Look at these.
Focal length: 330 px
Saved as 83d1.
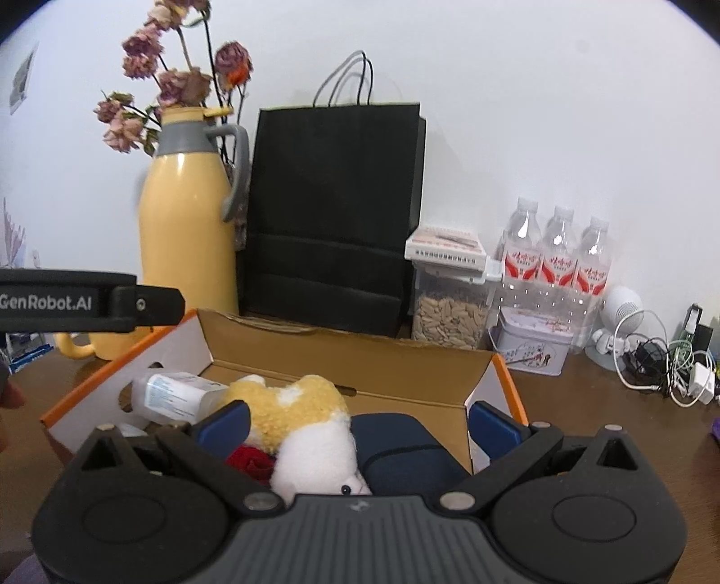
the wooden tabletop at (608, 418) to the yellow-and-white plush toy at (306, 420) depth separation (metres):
0.102
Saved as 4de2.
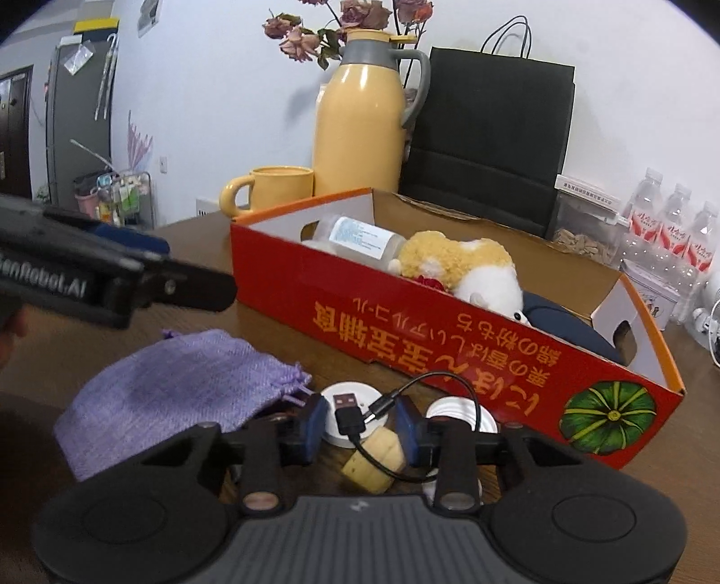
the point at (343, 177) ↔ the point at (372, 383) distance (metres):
0.341
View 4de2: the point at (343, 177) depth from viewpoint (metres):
0.443
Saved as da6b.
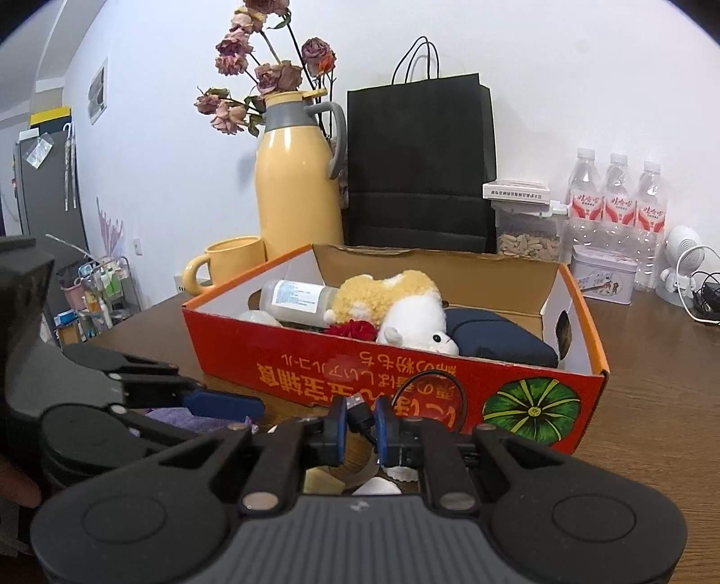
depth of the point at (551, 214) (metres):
0.385
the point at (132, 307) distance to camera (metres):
1.617
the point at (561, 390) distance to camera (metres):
0.154
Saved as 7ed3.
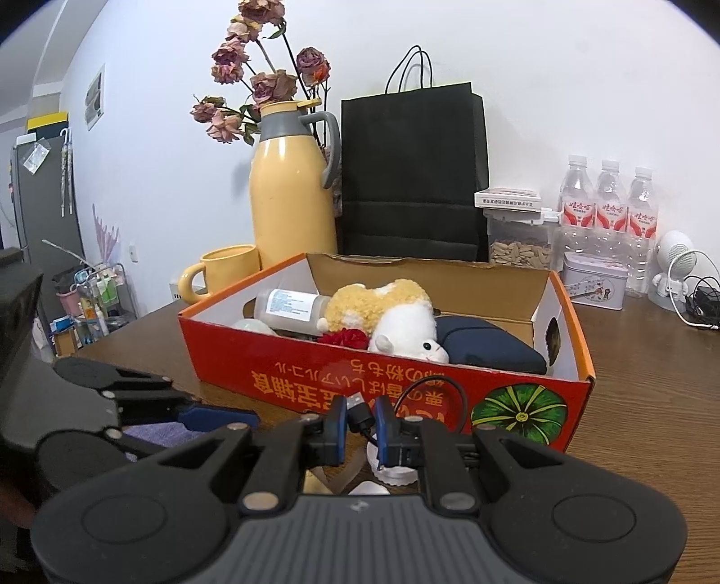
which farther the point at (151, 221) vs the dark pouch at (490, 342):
point at (151, 221)
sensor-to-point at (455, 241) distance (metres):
0.506
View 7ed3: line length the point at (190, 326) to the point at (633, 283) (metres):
0.640
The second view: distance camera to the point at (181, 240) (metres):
0.381
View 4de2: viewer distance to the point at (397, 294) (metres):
0.182
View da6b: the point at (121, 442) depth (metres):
0.099
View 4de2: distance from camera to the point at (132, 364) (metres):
0.160
